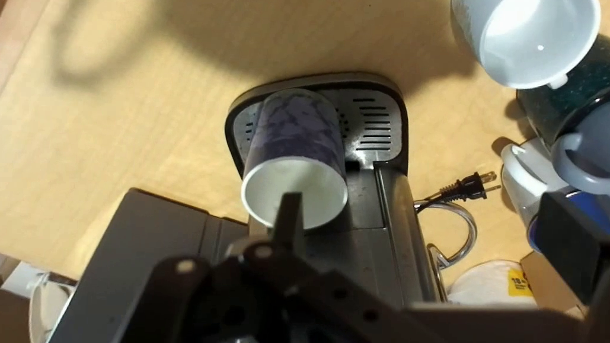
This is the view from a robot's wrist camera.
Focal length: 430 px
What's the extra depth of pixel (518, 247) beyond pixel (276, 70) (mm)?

About 168 mm.

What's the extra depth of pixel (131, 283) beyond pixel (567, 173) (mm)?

About 90 mm.

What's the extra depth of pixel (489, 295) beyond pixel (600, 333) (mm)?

About 498 mm.

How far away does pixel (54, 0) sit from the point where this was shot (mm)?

About 337 mm.

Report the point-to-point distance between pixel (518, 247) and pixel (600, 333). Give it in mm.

About 528 mm.

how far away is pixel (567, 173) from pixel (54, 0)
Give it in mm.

About 401 mm.

